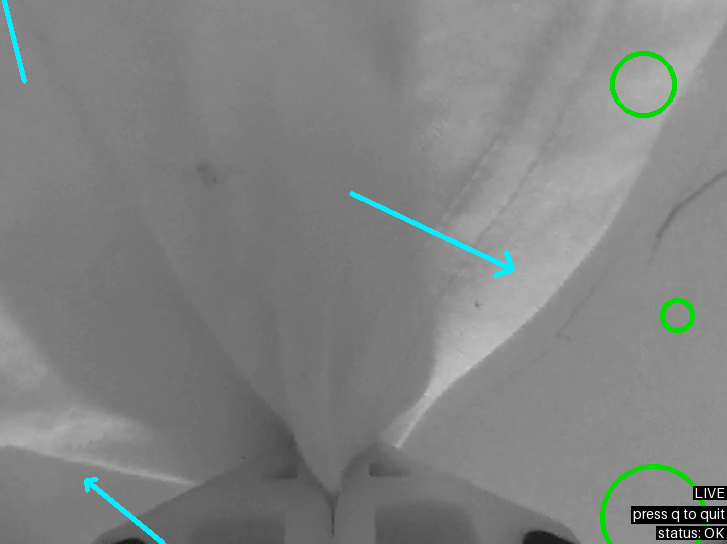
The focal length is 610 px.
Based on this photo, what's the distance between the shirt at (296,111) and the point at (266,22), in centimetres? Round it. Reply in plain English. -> From the shirt at (296,111) to the point at (266,22) it is 1 cm.
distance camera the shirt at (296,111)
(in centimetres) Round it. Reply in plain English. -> The shirt at (296,111) sits 7 cm from the camera.
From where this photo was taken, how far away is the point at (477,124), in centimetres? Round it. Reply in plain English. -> From the viewpoint of this photo, the point at (477,124) is 8 cm away.
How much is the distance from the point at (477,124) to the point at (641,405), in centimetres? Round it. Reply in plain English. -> Measured point to point, the point at (477,124) and the point at (641,405) are 5 cm apart.
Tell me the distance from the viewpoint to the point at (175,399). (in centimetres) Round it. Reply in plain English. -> The depth of the point at (175,399) is 9 cm.
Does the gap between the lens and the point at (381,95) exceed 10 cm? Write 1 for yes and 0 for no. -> 0
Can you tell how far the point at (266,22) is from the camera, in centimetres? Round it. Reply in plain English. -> Along the camera's viewing axis, the point at (266,22) is 7 cm out.
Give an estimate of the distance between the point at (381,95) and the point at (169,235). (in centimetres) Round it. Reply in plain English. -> The distance separating the point at (381,95) and the point at (169,235) is roughly 3 cm.
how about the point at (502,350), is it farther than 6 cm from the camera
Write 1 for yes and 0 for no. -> 1
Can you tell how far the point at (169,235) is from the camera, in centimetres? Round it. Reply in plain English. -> The z-distance from the camera to the point at (169,235) is 8 cm.
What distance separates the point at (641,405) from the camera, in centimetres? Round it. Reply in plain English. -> Measured from the camera, the point at (641,405) is 10 cm away.
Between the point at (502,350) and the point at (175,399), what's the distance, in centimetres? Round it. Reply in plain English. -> The estimated distance from the point at (175,399) to the point at (502,350) is 5 cm.
